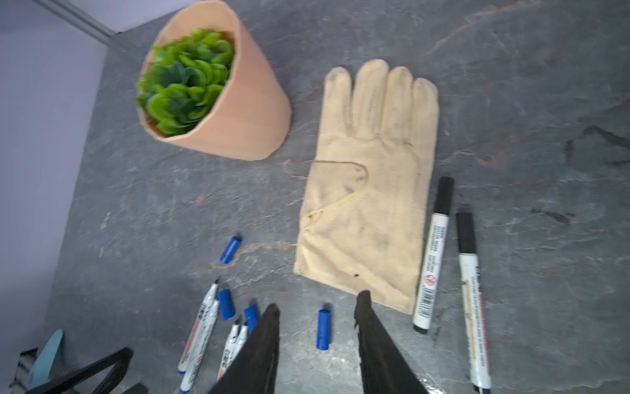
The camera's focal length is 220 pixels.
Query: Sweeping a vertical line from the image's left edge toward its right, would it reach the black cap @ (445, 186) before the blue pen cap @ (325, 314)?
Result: no
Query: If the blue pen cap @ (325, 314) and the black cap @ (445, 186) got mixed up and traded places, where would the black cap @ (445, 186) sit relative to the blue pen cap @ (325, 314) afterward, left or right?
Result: left
